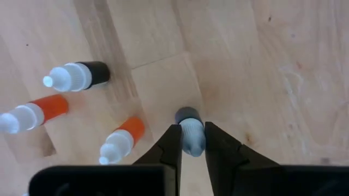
<question>The black bottle @ (76, 76) — how wide is it in reality? In mm, please. Just the number.</question>
<answer>17</answer>
<question>How much distance separates the camera from the pale cap @ (190, 130)? In mm, please. Just the number.</question>
<answer>100</answer>
<question>how far is the black bottle @ (76, 76) from the pale cap @ (190, 130) in real life
In mm, please. Just the number.</question>
<answer>73</answer>
<question>Can you tell how far the black bottle @ (76, 76) is from the camera? In mm, please. Just the number.</question>
<answer>102</answer>
